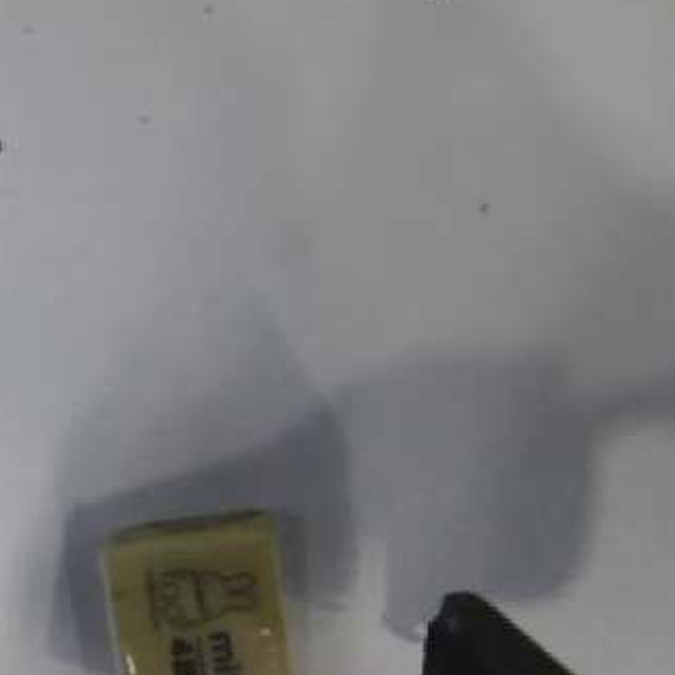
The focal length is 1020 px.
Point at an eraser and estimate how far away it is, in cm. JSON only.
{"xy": [206, 646], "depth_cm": 12.4}
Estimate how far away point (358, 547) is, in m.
0.13
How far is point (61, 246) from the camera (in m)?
0.13
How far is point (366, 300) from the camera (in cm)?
12.8
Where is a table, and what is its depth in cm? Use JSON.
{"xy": [187, 204], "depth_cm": 12.7}
